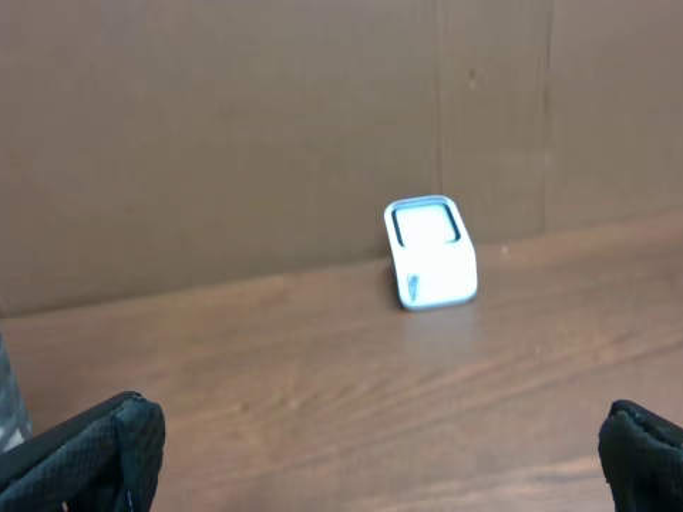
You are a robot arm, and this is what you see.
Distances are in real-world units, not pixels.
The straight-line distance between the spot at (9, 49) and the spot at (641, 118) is 31.2 in.
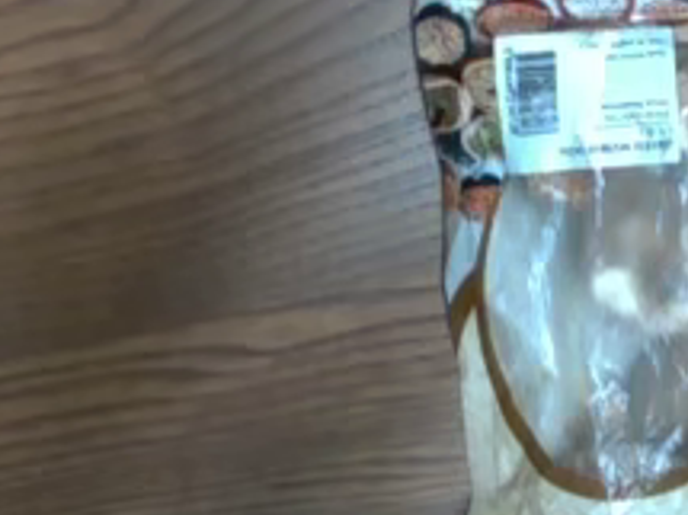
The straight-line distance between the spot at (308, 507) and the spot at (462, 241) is 3.9 in.
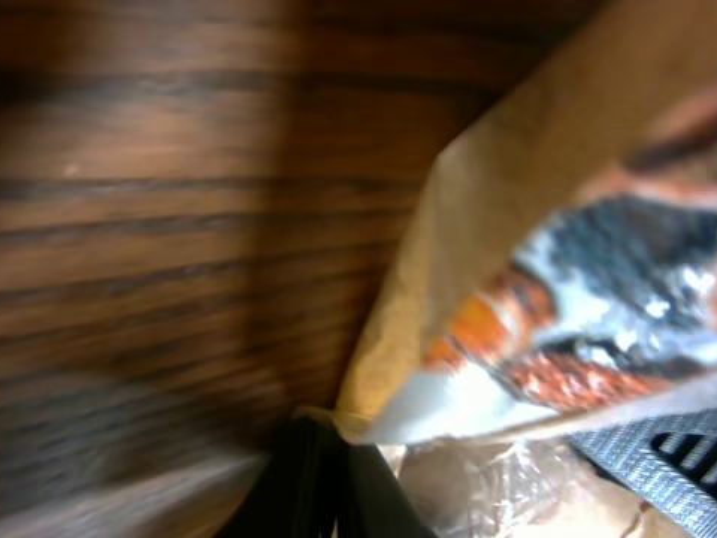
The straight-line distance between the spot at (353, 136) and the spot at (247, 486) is 2.8 in.
